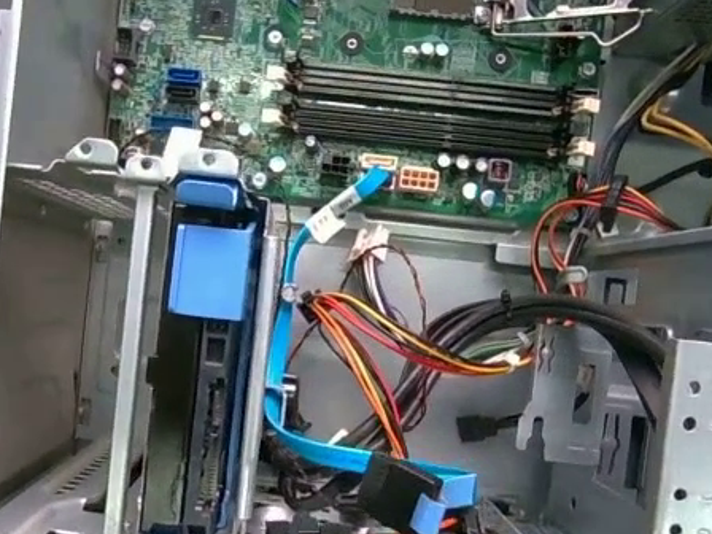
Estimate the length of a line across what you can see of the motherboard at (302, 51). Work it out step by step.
Real span ≈ 24.2 cm
Edges: (118, 35), (598, 79)
Span in pixels = sqrt((598 - 118)^2 + (79 - 35)^2) = 482 px
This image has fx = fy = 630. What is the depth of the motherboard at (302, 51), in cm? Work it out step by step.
Depth = focal length * real span / span in pixels = 630 * 24.2 / 482 = 31.6 cm
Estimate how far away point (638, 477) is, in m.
0.319
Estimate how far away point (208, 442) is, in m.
0.188
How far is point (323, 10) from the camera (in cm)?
31.7
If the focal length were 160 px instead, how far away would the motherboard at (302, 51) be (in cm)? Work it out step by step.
Depth = focal length * real span / span in pixels = 160 * 24.2 / 482 = 8.0 cm
